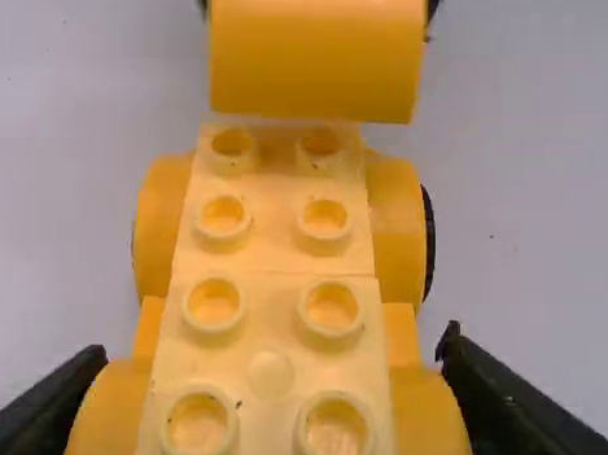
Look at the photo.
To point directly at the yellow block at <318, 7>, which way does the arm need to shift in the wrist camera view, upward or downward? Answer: Up
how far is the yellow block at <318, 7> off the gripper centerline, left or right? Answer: Right by 0.6 centimeters
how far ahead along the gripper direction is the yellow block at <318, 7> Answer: ~0.7 centimeters
